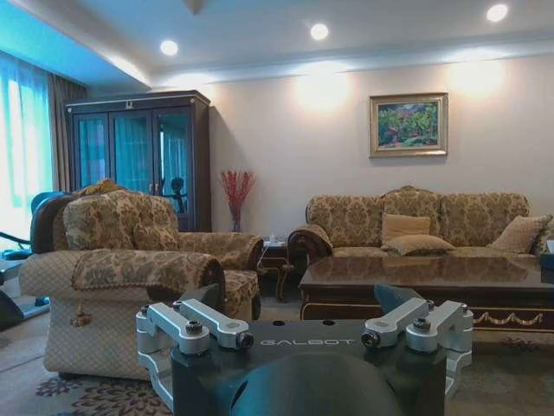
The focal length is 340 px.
How far away does point (x=487, y=131) sit from the point where this was shot?
3.52 m

Guess how far point (x=58, y=289) is from the lens.
1.56 m

Let me know whether point (x=471, y=55) is farther from the camera than 1.6 m.
Yes

